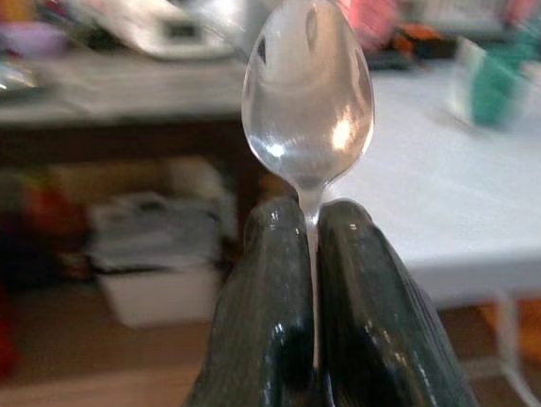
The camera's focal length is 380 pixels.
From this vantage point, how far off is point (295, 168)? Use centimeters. Approx. 11.5 cm.
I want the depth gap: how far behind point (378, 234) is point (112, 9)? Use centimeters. Approx. 96.8 cm.
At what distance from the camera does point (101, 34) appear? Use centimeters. Approx. 103.7 cm.
